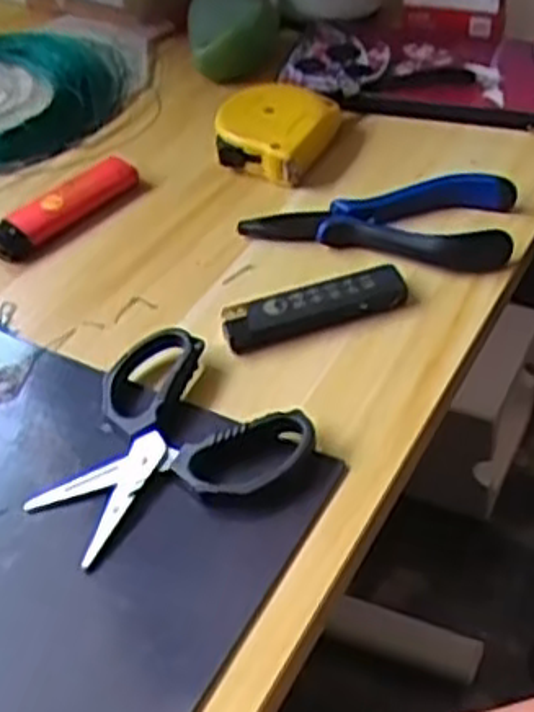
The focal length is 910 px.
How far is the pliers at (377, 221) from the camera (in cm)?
42.2
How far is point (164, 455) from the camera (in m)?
0.326
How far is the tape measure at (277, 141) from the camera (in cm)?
46.5
